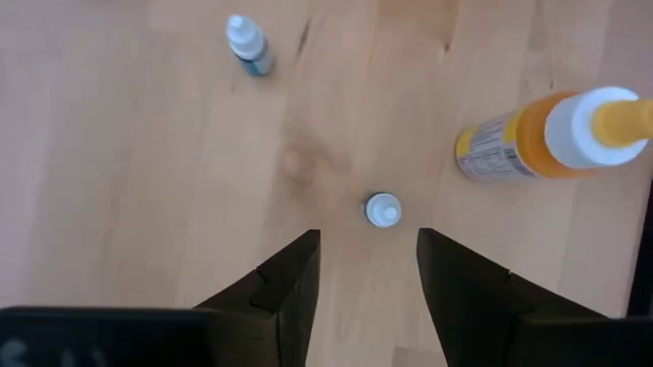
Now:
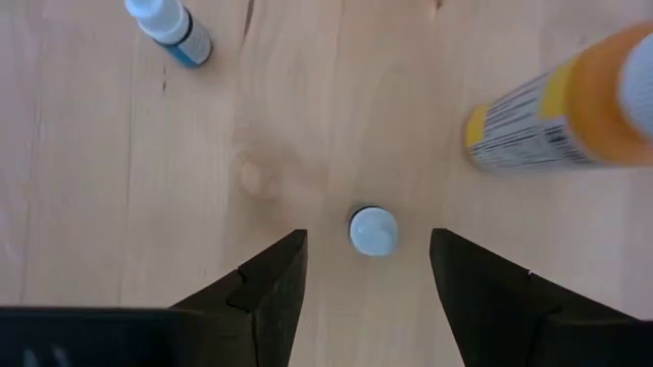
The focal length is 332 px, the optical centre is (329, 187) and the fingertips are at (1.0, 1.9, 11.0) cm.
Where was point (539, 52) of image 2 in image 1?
[517, 90]
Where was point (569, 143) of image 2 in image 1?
[518, 160]
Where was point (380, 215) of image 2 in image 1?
[389, 199]
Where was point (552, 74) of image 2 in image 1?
[512, 114]
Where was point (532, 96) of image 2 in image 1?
[500, 126]
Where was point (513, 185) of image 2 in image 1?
[489, 188]
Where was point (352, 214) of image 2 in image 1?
[368, 197]
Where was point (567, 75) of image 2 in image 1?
[520, 117]
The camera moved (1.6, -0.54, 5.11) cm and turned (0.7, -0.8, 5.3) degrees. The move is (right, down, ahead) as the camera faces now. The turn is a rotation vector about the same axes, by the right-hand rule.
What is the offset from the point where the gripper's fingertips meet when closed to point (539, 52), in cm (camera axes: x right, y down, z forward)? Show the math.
Match in image 1: (517, 90)
Lens distortion: small
With the camera's turn undone = (517, 90) rotated by (-0.7, 0.8, -5.3) degrees = (513, 76)
Shift in x = 513 - 539 = -26 px
Pixels from centre = 513 - 329 = 184 px
Depth = (focal length * move right - pixels from centre * move ahead) / shift = (332 * 1.6 - 184 * 5.11) / (-26) = (531.2 - 940.24) / (-26) = -409.04 / (-26) = 15.7 cm
Right of the camera ~ 10.1 cm
Down from the camera ~ -6.5 cm
Offset = (right, down, depth) - fingertips = (10.1, -6.5, 15.7) - (1.0, 1.9, 11.0) = (9.1, -8.4, 4.7) cm
Is that point where the fingertips would close? no
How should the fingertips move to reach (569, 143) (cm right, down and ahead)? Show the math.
Match in image 1: (518, 160)
Lens distortion: small
With the camera's turn undone = (518, 160) rotated by (-0.7, 0.8, -5.3) degrees = (521, 146)
Shift in x = 521 - 569 = -48 px
Pixels from centre = 521 - 329 = 192 px
Depth = (focal length * move right - pixels from centre * move ahead) / shift = (332 * 1.6 - 192 * 5.11) / (-48) = (531.2 - 981.12) / (-48) = -449.92 / (-48) = 9.4 cm
Right of the camera = (x - centre x) * depth / focal length = (569 - 329) * 9.4 / 332 = 6.8 cm
Down from the camera = (y - centre y) * depth / focal length = (143 - 187) * 9.4 / 332 = -1.2 cm
Offset = (right, down, depth) - fingertips = (6.8, -1.2, 9.4) - (1.0, 1.9, 11.0) = (5.8, -3.1, -1.6) cm
Is that point where the fingertips would close? no
